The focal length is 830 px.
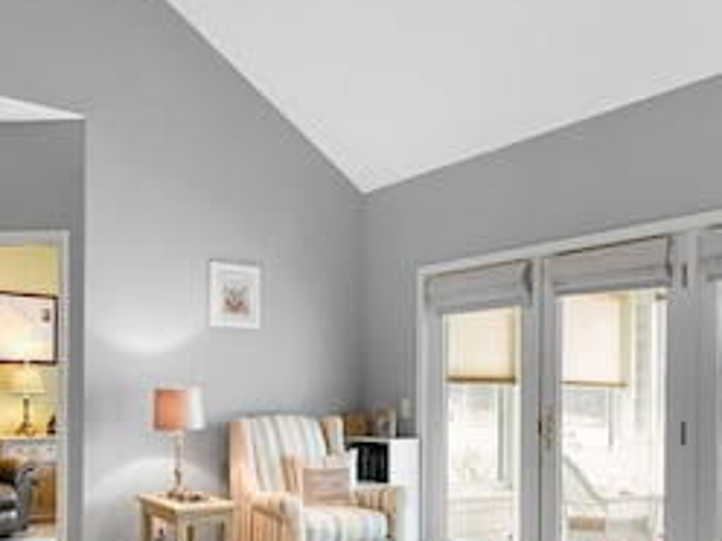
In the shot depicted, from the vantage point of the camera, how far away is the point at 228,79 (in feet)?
17.3

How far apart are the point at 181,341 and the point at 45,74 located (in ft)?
5.22

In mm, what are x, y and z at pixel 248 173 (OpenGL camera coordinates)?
(-699, 570, -5306)

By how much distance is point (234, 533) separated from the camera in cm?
438

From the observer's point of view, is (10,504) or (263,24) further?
(10,504)

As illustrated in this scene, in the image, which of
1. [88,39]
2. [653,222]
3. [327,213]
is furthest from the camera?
[327,213]

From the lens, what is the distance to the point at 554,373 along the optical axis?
4484 mm

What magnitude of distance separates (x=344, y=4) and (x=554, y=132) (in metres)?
1.27

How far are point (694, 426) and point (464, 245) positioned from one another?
70.1 inches

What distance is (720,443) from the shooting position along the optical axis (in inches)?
145

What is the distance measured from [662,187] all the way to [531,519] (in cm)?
187

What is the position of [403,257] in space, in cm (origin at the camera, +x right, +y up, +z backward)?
(27, 5, -548)

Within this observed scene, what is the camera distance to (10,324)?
7344 millimetres

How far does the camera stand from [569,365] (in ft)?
14.5

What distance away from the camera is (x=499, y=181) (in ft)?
16.0

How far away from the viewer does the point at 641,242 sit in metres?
4.07

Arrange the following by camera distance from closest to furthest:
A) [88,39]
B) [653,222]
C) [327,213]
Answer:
[653,222]
[88,39]
[327,213]

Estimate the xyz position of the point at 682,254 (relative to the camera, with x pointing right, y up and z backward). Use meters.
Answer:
(1.48, 0.05, -3.92)

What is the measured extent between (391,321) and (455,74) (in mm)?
1686

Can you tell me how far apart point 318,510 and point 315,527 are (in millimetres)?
216

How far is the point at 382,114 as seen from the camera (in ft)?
16.7

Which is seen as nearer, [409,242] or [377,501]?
[377,501]

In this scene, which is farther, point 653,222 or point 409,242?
point 409,242
